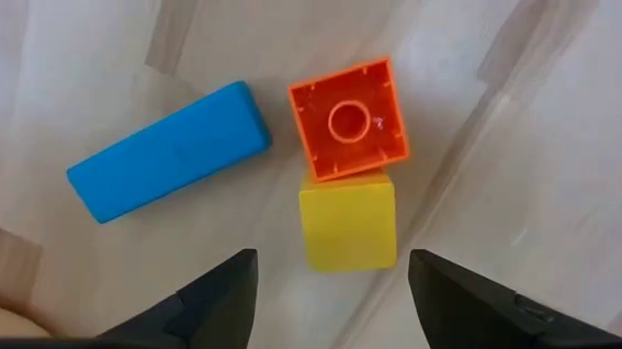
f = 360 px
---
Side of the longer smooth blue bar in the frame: left.
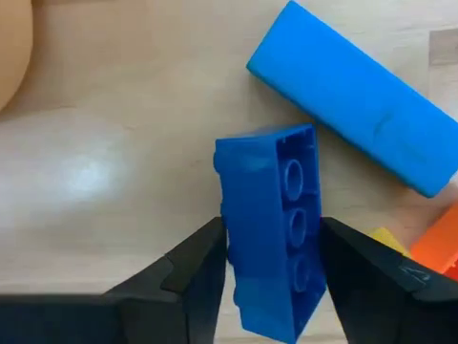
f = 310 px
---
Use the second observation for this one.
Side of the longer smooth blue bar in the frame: right.
